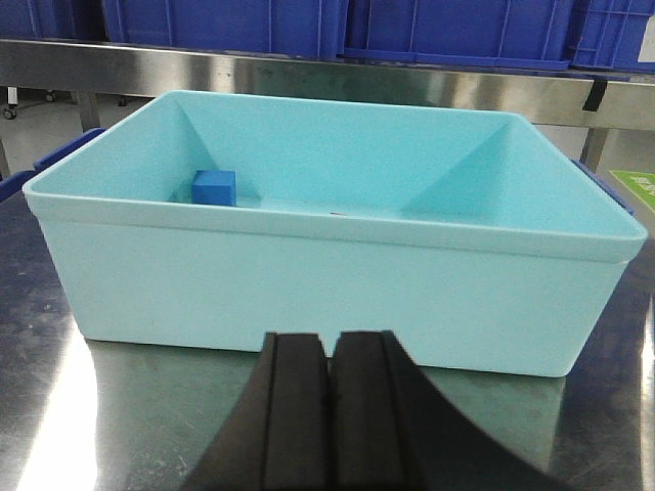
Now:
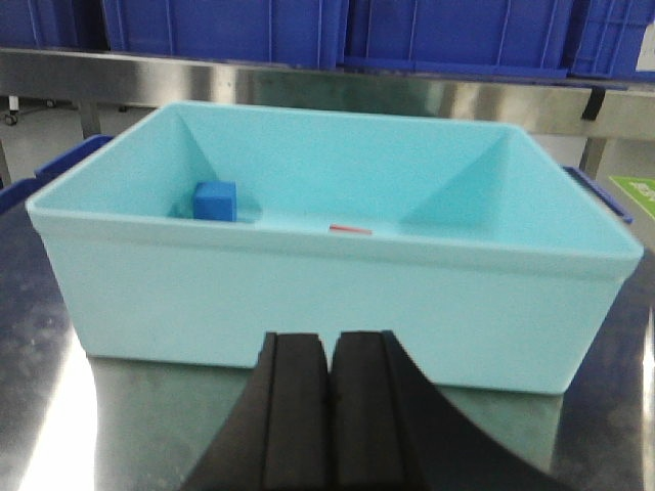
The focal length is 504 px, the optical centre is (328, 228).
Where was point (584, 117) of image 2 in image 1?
[586, 107]
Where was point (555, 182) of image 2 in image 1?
[557, 167]
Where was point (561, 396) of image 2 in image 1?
[563, 379]
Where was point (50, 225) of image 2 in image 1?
[48, 209]
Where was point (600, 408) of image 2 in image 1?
[602, 392]
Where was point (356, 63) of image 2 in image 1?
[357, 55]
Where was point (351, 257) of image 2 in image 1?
[352, 238]
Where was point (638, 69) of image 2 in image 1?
[639, 60]
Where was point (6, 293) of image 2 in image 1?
[5, 279]
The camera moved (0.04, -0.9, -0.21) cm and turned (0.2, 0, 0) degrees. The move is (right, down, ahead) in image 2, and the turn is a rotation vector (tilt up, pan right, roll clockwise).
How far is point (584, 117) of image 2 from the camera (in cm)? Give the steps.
Match in image 1: (586, 107)
Lens distortion: small
Without the rotation = (586, 107) rotated by (-0.2, 0, 0) degrees = (586, 109)
Disparity in y = 109 - 117 = -8 px, too small to triangulate
Depth by eye ≈ 64.1 cm
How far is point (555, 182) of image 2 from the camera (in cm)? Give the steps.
Match in image 1: (557, 167)
Lens distortion: small
Without the rotation = (557, 167) rotated by (-0.2, 0, 0) degrees = (557, 169)
Disparity in y = 169 - 182 = -13 px
Pixels from centre = 169 - 228 = -59 px
Depth = (focal length * move down - pixels from centre * move ahead) / disparity = (504 * (-0.9) - (-59) * (-0.21)) / (-13) = (-453.6 - 12.39) / (-13) = -465.99 / (-13) = 35.8 cm
